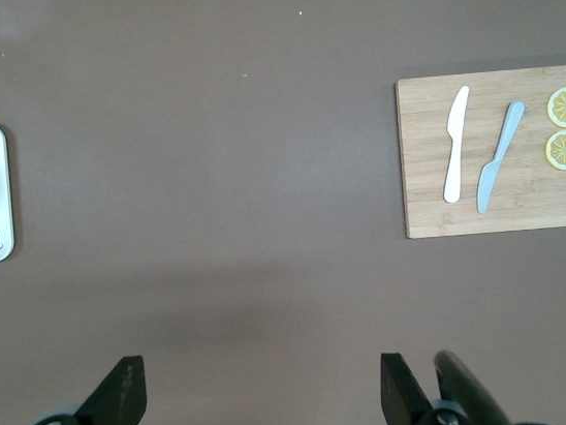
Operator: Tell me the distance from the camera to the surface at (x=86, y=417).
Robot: The depth is 11.4 cm.
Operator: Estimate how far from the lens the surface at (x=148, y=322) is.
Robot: The camera is 62.9 cm from the surface at (x=148, y=322).
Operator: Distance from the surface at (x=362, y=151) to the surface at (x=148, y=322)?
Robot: Best guess: 42.6 cm.
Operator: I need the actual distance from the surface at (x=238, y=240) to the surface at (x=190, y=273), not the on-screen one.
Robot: My estimate is 9.1 cm.
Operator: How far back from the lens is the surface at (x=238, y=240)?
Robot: The depth is 62.1 cm.
